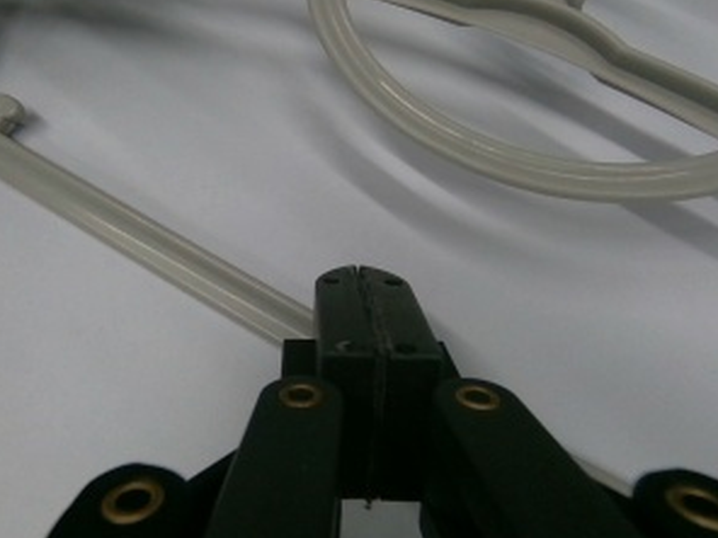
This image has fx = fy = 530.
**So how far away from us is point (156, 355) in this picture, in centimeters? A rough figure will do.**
It's roughly 11 centimeters from the lens.

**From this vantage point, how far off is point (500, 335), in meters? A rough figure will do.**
Depth: 0.12 meters.

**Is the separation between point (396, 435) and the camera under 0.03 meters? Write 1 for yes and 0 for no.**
0

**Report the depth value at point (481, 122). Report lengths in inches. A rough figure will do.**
Around 6 inches.

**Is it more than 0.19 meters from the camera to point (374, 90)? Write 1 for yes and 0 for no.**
0

